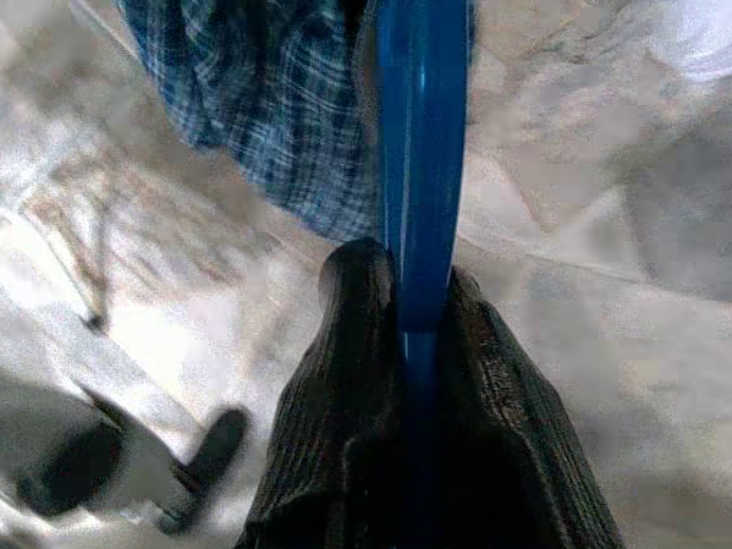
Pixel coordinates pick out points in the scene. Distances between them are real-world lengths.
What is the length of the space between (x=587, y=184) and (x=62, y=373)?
2.937ft

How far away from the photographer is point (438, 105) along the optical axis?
0.061m

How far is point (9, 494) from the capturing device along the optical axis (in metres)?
0.359

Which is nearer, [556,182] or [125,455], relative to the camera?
[125,455]

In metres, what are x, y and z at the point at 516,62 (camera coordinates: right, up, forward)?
(0.265, 0.374, 0.877)

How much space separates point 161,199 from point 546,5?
2.585 feet

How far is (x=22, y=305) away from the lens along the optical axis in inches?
34.37

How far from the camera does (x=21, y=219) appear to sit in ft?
3.113

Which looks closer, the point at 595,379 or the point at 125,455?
the point at 125,455

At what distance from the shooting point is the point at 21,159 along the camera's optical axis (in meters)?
1.009

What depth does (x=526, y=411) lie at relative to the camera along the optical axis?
2.40 inches

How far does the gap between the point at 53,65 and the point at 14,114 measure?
0.140 meters

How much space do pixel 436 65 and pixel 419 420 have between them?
1.80 inches

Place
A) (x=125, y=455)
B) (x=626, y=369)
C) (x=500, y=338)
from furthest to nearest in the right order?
(x=626, y=369) → (x=125, y=455) → (x=500, y=338)

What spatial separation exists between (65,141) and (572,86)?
3.204ft

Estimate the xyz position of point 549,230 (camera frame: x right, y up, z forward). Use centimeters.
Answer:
(27.8, 6.7, 75.5)

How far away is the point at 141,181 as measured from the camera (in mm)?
920

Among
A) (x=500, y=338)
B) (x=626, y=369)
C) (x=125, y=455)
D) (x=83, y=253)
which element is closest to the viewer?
(x=500, y=338)

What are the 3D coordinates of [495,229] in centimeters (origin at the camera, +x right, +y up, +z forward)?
(20.0, 7.0, 77.0)

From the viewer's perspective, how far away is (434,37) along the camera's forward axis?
6.1 cm

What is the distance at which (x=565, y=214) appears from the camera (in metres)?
0.760

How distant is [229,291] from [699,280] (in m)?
0.696

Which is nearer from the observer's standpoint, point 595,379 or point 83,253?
point 595,379
